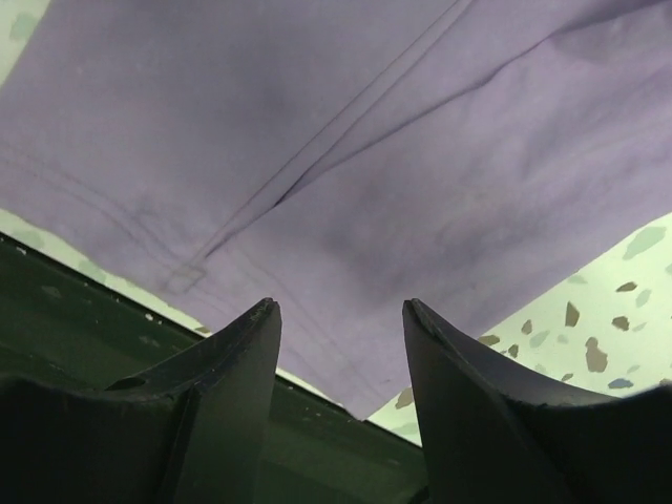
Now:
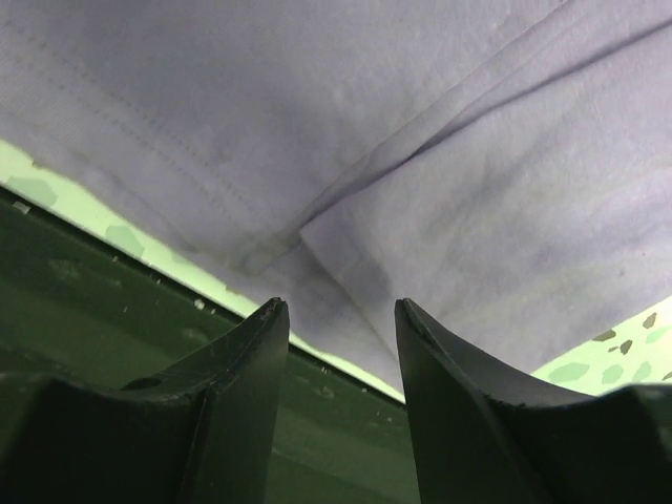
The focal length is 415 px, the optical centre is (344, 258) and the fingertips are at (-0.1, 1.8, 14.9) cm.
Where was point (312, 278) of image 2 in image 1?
[230, 295]
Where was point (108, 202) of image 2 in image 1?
[74, 245]
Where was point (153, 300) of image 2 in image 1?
[116, 314]
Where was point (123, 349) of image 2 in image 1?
[99, 351]
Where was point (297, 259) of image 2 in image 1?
[214, 281]
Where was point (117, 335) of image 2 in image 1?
[93, 341]
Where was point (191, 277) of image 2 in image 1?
[141, 297]
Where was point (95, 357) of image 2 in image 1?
[79, 358]
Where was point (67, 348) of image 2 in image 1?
[59, 350]
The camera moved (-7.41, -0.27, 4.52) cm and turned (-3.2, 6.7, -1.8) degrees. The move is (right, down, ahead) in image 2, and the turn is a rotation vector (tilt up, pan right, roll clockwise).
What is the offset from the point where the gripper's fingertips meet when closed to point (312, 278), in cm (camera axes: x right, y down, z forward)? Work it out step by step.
Match in image 1: (230, 295)
Lens distortion: small
Corrected for the turn = (230, 295) rotated by (3.2, -6.7, 1.8) degrees = (175, 268)
Shift in x = 175 - 312 = -137 px
Pixels from centre = 175 - 344 = -169 px
Depth = (focal length * move right - pixels from centre * move ahead) / shift = (415 * (-7.41) - (-169) * 4.52) / (-137) = (-3075.15 - (-763.88)) / (-137) = -2311.27 / (-137) = 16.9 cm
Right of the camera = (x - centre x) * depth / focal length = (312 - 344) * 16.9 / 415 = -1.3 cm
Down from the camera = (y - centre y) * depth / focal length = (278 - 258) * 16.9 / 415 = 0.8 cm
Offset = (right, down, depth) - fingertips = (-1.3, 0.8, 16.9) - (-0.1, 1.8, 14.9) = (-1.2, -1.0, 2.0) cm
Between the fingers? no
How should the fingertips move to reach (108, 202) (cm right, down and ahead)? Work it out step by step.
Match in image 1: (74, 245)
Lens distortion: small
Corrected for the turn = (74, 245) rotated by (3.2, -6.7, 1.8) degrees = (-1, 209)
Shift in x = -1 - 108 = -109 px
Pixels from centre = -1 - 344 = -345 px
Depth = (focal length * move right - pixels from centre * move ahead) / shift = (415 * (-7.41) - (-345) * 4.52) / (-109) = (-3075.15 - (-1559.4)) / (-109) = -1515.75 / (-109) = 13.9 cm
Right of the camera = (x - centre x) * depth / focal length = (108 - 344) * 13.9 / 415 = -7.9 cm
Down from the camera = (y - centre y) * depth / focal length = (202 - 258) * 13.9 / 415 = -1.9 cm
Offset = (right, down, depth) - fingertips = (-7.9, -1.9, 13.9) - (-0.1, 1.8, 14.9) = (-7.8, -3.7, -1.0) cm
Between the fingers? no
